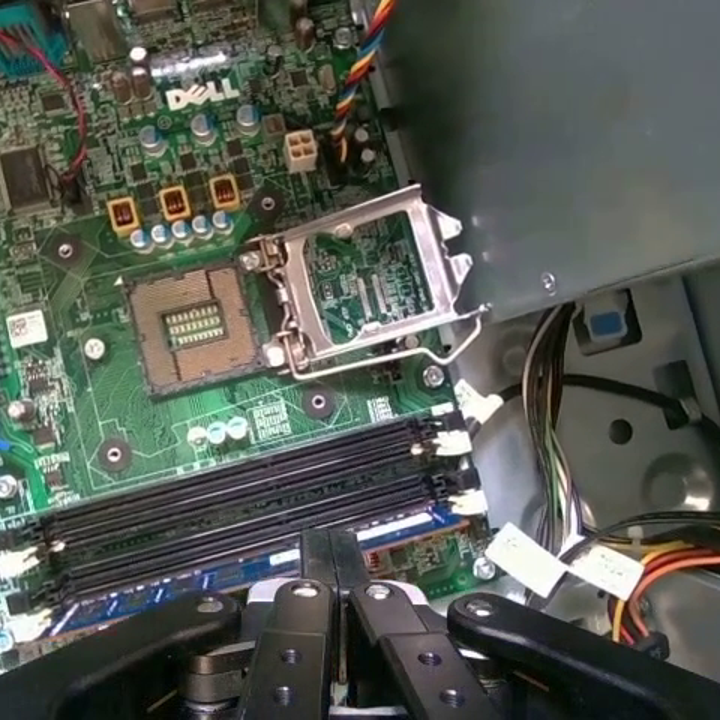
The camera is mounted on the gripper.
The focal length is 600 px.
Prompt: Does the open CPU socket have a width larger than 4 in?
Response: no

